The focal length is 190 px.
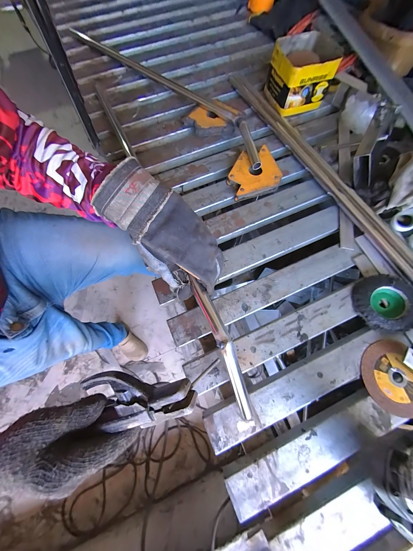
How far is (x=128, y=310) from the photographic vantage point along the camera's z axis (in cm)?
115.9

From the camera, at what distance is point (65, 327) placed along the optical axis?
20.88 inches

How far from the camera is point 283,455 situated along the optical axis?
26.7 centimetres

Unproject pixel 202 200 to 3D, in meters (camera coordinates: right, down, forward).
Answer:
(-0.008, -0.159, 0.403)

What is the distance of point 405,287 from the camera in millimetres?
315

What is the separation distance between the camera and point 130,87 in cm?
52.0

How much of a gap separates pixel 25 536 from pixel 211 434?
4.407 feet

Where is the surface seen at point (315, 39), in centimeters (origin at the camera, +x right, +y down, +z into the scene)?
(24.5, -52.7, 42.7)

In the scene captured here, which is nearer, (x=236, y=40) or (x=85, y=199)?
(x=85, y=199)

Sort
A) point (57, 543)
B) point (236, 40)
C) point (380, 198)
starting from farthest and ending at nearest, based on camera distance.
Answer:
point (57, 543) > point (236, 40) > point (380, 198)

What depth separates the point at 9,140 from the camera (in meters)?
0.234

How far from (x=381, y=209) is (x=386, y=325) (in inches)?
8.77

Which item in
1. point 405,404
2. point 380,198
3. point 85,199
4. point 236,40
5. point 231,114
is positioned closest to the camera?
point 85,199

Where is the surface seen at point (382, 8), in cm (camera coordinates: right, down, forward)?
(47.6, -72.1, 51.5)

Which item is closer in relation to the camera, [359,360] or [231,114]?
[359,360]

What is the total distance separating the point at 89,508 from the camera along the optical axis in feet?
2.883

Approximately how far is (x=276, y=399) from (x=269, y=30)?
3.038 feet

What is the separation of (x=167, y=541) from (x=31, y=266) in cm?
105.2

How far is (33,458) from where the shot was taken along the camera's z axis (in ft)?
0.595

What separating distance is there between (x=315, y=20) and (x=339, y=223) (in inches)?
24.30

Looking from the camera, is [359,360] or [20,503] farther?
[20,503]

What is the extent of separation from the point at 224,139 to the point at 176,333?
45.7 cm

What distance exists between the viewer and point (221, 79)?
52.4 centimetres
